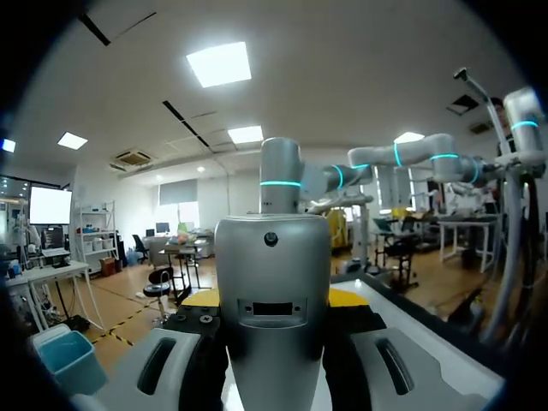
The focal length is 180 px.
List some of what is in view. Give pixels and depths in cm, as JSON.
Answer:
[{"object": "probe", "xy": [273, 282], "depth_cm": 6.5}]

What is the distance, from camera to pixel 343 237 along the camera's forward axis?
3.93 metres

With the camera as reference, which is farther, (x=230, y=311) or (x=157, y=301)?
(x=157, y=301)

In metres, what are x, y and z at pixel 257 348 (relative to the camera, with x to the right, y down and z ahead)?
(-0.009, 0.061, 0.063)

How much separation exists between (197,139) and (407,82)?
363.2 cm

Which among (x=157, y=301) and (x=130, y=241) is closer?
(x=157, y=301)

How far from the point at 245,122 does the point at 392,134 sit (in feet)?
10.17

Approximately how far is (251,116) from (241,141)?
905mm

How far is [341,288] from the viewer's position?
62.6 cm

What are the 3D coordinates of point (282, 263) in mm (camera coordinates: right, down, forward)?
(2, 19, 66)

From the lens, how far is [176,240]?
1.99 m

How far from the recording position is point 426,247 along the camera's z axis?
9.874ft

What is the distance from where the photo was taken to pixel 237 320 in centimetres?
6.7

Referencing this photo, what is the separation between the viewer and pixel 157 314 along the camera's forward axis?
5.134 feet

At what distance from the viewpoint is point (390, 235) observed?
198.1 cm

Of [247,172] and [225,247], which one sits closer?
[225,247]

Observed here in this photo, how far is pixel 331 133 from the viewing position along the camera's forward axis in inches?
130.11

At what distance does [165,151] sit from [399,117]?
4707mm
